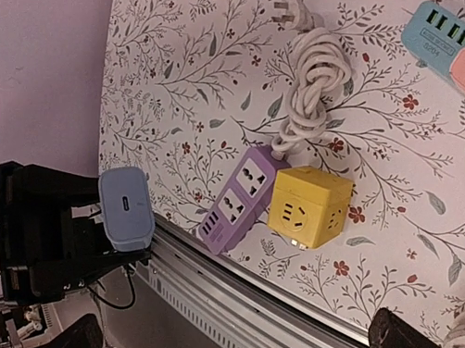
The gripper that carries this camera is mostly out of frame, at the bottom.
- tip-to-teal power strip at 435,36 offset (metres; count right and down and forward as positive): 0.164, -0.101, 0.166
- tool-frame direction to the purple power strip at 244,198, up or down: down
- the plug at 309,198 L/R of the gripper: right
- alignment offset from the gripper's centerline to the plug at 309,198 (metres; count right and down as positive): 0.068, 0.049
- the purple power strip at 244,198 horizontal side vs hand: right
